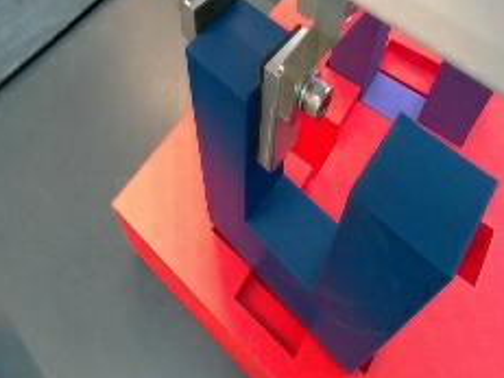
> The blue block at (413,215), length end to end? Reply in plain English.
My estimate is 9.6 cm.
